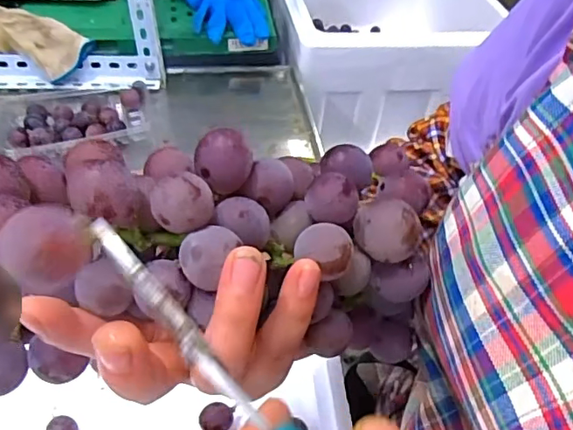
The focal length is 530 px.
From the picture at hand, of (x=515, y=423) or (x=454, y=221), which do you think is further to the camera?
(x=454, y=221)

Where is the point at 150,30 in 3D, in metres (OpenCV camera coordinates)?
(-0.180, -0.241, 0.731)

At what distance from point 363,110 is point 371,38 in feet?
1.242

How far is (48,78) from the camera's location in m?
0.736

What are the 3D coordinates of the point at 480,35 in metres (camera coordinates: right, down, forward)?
(0.290, -0.265, 0.834)

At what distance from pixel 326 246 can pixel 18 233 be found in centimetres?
11.4

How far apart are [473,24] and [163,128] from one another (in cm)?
77.8

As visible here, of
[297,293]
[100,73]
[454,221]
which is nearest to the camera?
[297,293]

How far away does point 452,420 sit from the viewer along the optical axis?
0.804 feet

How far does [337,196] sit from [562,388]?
0.348ft

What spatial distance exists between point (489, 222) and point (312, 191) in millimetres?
71

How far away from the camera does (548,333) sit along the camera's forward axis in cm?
18.4

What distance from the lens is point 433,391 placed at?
0.835 feet

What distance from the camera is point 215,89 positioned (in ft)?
2.639

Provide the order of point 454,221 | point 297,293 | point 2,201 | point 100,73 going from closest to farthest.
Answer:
point 2,201 < point 297,293 < point 454,221 < point 100,73

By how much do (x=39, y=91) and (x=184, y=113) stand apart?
0.636 feet

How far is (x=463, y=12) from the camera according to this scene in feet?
3.793

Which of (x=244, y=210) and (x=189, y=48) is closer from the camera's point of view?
(x=244, y=210)

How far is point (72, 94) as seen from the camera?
0.719 metres

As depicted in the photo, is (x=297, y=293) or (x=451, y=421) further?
(x=451, y=421)

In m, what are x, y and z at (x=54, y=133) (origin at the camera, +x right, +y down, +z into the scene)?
(-0.280, -0.097, 0.654)

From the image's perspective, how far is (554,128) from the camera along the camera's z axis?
198 mm

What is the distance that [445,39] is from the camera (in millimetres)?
819
